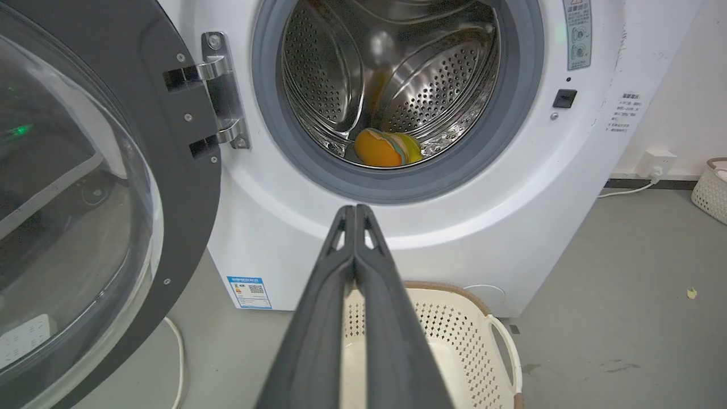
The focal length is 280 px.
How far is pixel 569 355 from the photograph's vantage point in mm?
542

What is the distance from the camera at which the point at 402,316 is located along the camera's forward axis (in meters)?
0.061

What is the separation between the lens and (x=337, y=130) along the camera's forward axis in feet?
2.464

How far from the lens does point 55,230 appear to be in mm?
243

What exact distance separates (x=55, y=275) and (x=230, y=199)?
0.666 ft

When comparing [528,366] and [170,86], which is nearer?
[170,86]

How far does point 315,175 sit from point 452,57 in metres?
0.470

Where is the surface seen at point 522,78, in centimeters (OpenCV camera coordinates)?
(19.0, -13.8, 31.5)

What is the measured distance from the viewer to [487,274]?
1.616ft

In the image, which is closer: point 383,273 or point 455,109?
point 383,273

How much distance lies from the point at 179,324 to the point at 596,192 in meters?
0.812

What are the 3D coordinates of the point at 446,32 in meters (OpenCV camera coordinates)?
(0.194, -0.366, 0.603)

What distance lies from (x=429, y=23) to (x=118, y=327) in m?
0.702

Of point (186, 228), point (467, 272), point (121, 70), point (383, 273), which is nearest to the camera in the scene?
point (383, 273)

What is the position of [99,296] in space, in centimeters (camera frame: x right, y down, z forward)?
(-26.4, 10.1, 27.3)

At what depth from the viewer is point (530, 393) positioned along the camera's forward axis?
0.490 metres

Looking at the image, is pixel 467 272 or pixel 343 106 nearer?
pixel 467 272

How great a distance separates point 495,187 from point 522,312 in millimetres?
391

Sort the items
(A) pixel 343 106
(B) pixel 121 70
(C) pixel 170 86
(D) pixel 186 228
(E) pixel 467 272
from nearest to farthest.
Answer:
(B) pixel 121 70 → (C) pixel 170 86 → (D) pixel 186 228 → (E) pixel 467 272 → (A) pixel 343 106

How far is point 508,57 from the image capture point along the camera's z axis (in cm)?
32.1

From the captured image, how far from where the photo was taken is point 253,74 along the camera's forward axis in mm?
328

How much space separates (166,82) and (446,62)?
0.586m

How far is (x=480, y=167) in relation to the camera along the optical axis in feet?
1.268
